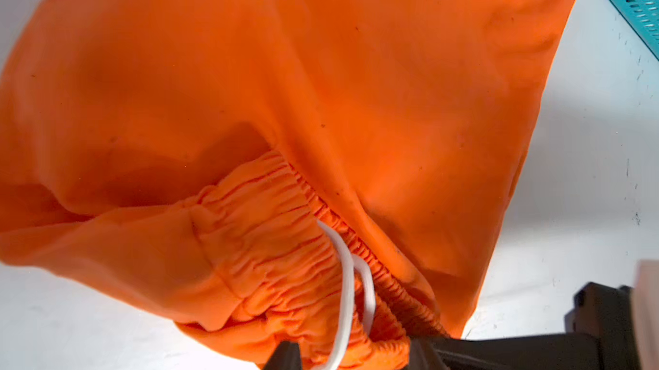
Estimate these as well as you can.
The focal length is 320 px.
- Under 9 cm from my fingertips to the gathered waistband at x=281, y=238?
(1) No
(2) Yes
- 2
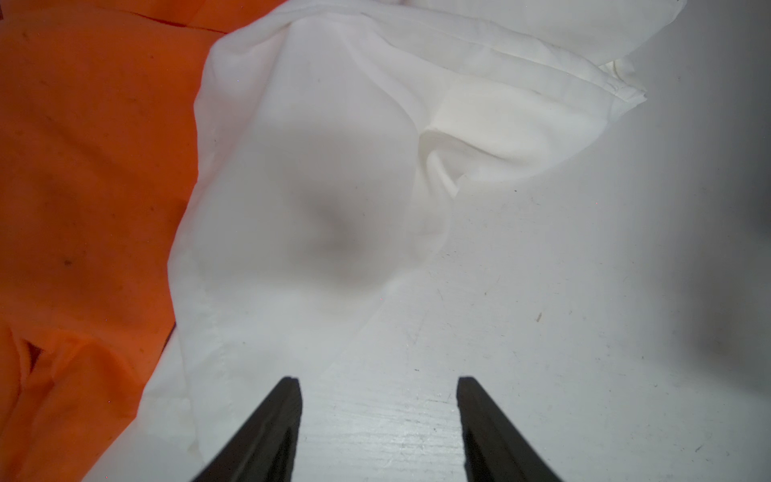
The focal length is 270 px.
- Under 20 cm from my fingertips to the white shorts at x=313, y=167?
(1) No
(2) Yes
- 2
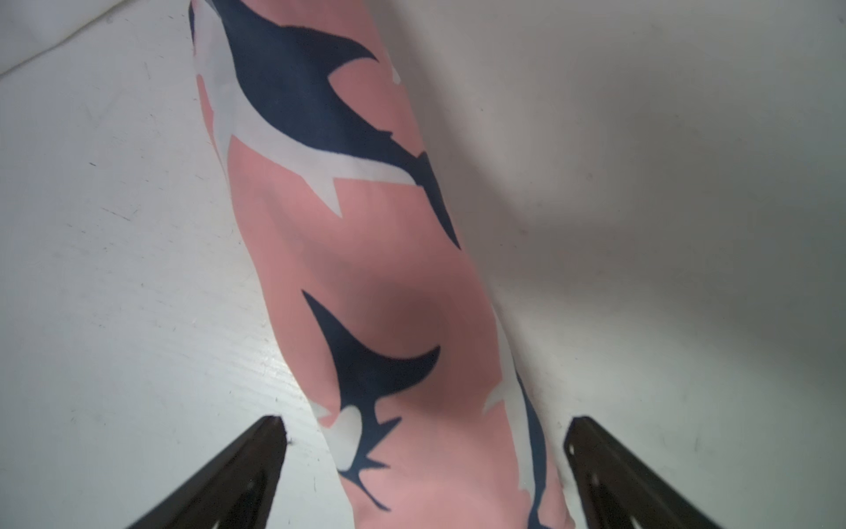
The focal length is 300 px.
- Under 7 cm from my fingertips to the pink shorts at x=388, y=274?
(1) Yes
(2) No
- 1
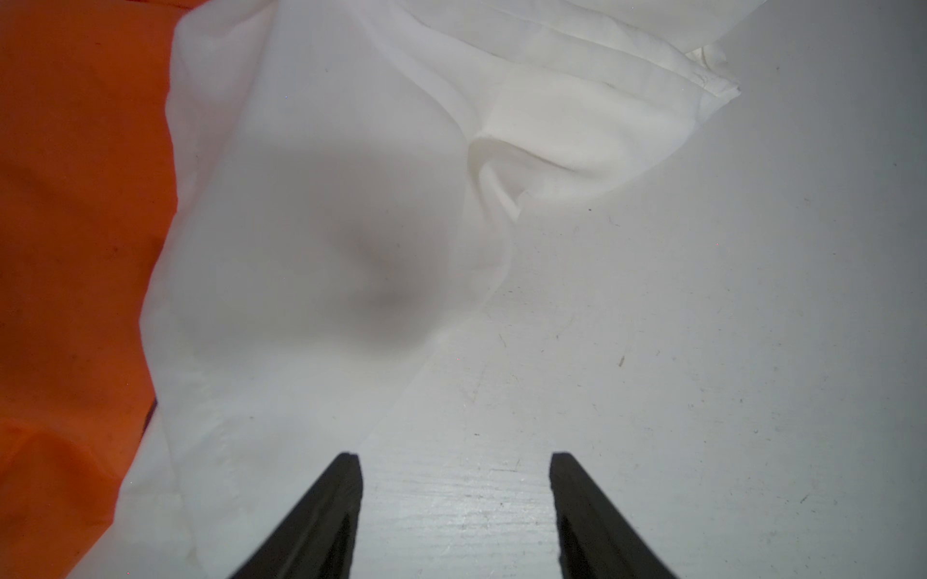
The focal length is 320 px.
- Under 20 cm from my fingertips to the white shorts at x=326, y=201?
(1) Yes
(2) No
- 1
